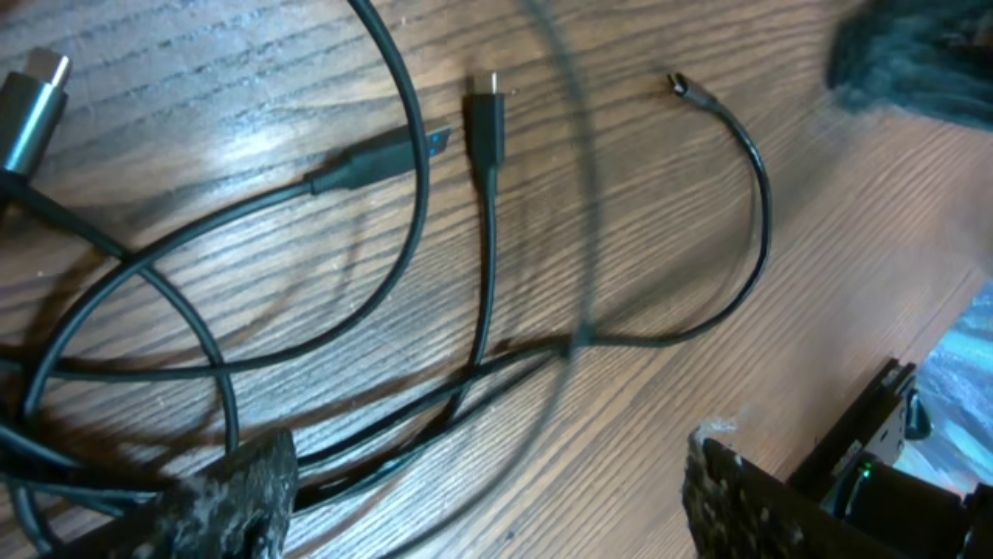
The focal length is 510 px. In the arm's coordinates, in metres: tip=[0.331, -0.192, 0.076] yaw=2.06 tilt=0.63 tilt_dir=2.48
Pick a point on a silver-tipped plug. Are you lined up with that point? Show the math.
Silver-tipped plug: at (33, 95)
Spot straight below the gripper: (347, 335)
Error right in the picture ≈ -0.068 m
Error up in the picture ≈ 0.069 m
Picture right, in the arm's axes = (cos(yaw), sin(yaw)) = (cos(2.06), sin(2.06)) = (-0.470, 0.883)
Picture up, in the arm's axes = (-sin(yaw), cos(yaw)) = (-0.883, -0.470)
Move = error right × picture right + error up × picture up = -0.068 × (-0.470, 0.883) + 0.069 × (-0.883, -0.470) = (-0.029, -0.092) m
New position = tip + move = (0.331, -0.192) + (-0.029, -0.092) = (0.302, -0.284) m
Length of the move = √((-0.029)² + (-0.092)²) = 0.096 m
Lined up (within 0.02 m)? 0.096 ≥ 0.02, so no
